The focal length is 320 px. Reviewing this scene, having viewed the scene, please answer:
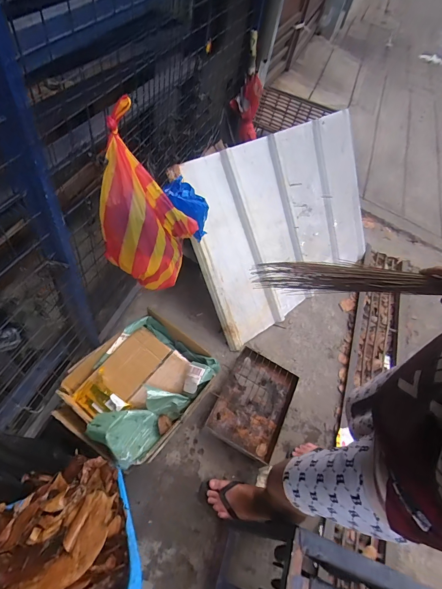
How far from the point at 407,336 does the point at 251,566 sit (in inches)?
51.86

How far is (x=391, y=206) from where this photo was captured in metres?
2.392

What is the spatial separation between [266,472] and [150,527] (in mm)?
416

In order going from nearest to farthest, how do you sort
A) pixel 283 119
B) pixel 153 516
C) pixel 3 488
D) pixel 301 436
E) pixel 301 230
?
pixel 3 488
pixel 153 516
pixel 301 436
pixel 301 230
pixel 283 119

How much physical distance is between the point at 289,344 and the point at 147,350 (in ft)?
2.368

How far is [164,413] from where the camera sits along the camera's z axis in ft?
3.030

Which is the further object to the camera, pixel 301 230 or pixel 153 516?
pixel 301 230

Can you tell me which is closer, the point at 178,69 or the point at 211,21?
the point at 178,69

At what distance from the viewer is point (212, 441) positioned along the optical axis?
1.170 metres

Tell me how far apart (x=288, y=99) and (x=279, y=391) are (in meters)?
1.578

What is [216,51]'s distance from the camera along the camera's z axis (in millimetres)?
1155

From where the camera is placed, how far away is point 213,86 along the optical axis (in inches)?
48.28

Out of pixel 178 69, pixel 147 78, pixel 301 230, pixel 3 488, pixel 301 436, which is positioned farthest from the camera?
pixel 301 230

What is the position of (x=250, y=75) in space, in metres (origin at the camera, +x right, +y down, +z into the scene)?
(0.128, -0.941, 1.397)

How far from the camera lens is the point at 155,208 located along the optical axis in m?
0.798

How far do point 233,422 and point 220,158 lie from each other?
3.292 feet

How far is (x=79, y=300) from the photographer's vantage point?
0.827 meters

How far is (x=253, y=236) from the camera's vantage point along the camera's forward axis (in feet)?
4.741

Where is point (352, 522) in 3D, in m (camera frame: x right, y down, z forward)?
(0.224, 0.388, 0.553)

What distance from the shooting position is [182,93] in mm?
1006

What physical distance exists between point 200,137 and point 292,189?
0.498 m

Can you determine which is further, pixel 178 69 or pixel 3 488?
pixel 178 69

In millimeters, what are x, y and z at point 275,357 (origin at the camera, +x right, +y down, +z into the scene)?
(241, 278, 1427)
